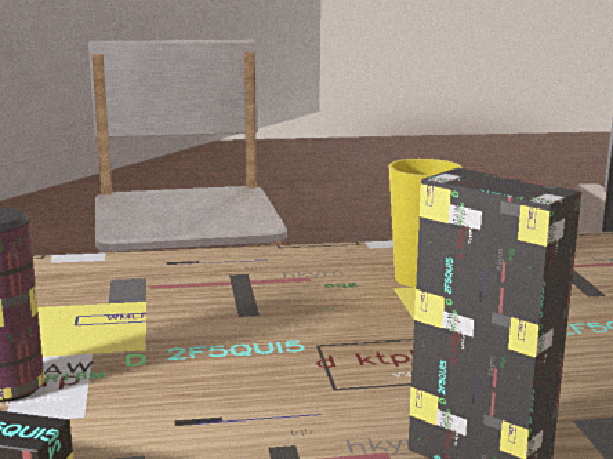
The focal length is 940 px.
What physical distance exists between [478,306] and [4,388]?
1.137 feet

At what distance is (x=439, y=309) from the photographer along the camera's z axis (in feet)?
1.90

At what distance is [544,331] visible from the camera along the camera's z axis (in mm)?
544

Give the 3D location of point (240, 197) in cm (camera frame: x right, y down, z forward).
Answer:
(-17.0, -8.2, 246.7)

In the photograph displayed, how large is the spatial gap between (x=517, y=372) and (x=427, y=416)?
8.0 centimetres

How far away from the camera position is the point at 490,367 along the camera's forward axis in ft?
1.85

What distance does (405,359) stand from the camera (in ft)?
2.49

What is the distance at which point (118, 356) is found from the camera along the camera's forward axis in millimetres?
761

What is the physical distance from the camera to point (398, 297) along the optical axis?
88.6 cm

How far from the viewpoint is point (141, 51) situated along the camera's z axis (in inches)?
94.54

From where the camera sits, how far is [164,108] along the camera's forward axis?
2.46m

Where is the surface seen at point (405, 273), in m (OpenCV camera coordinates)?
(0.096, 0.043, 0.910)
